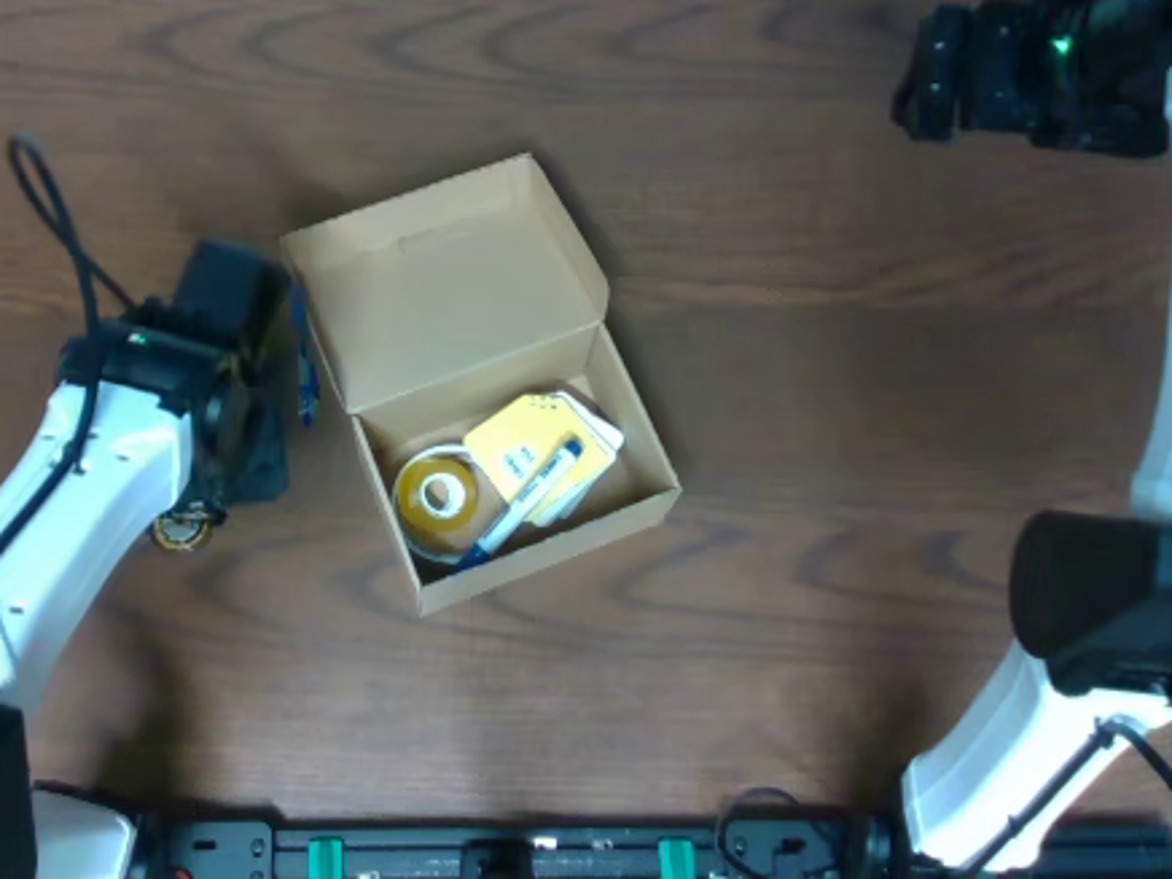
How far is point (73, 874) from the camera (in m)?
0.614
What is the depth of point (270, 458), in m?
0.767
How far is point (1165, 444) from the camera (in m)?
0.464
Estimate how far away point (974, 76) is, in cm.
60.9
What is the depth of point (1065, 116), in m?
0.598
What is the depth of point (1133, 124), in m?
0.616
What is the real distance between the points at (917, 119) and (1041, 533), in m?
0.232
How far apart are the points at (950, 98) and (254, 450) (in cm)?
44.5
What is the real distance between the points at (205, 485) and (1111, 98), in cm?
51.0
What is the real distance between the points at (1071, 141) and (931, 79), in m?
0.076
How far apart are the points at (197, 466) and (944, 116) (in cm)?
42.1
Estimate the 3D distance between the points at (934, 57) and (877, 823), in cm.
42.4
